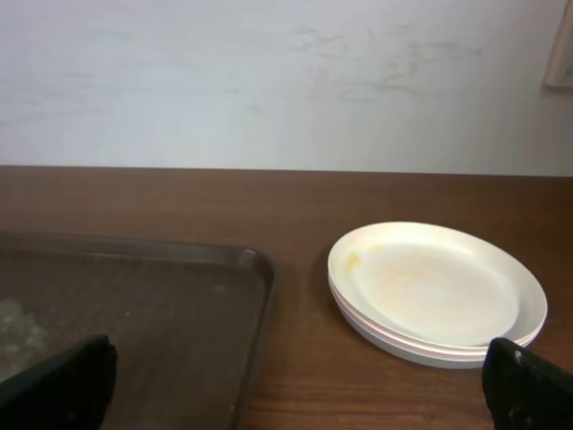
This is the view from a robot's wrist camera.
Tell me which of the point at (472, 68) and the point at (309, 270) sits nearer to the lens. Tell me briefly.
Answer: It's the point at (309, 270).
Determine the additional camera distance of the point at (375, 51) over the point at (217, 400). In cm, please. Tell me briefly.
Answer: Close to 26.7 cm.
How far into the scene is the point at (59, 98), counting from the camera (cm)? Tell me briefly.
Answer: About 59.6 cm from the camera.
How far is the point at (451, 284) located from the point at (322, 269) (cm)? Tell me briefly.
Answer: approx 12.6 cm
